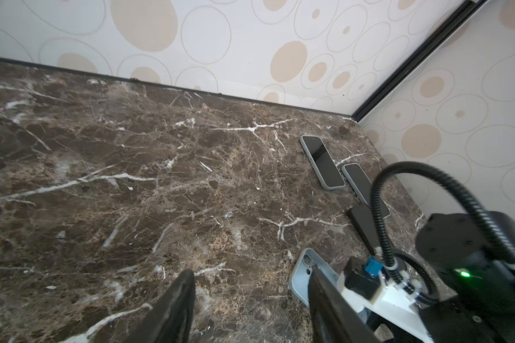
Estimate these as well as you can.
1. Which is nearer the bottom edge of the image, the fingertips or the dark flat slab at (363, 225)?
the fingertips
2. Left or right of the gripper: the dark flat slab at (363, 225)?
right
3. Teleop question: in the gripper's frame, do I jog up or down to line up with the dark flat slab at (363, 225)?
down
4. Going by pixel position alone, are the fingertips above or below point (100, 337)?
above
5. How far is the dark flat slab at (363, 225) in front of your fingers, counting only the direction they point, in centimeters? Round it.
26cm
